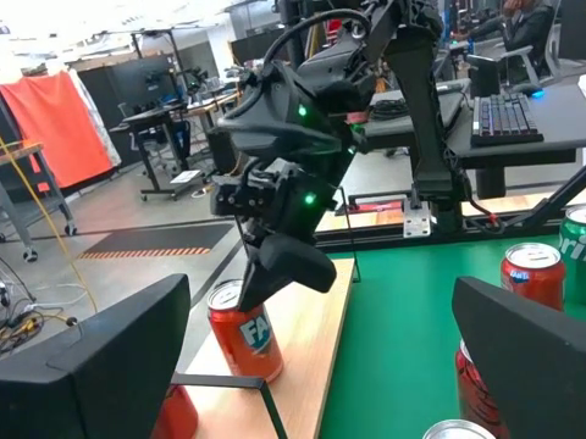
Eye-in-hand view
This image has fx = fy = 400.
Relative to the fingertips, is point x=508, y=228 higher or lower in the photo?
higher
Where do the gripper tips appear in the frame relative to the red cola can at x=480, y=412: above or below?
above
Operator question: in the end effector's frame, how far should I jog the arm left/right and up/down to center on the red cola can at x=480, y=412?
right: 16.2 cm, then down: 22.4 cm
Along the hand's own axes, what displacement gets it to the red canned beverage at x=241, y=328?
left: 6.2 cm, then down: 20.6 cm, then forward: 27.9 cm
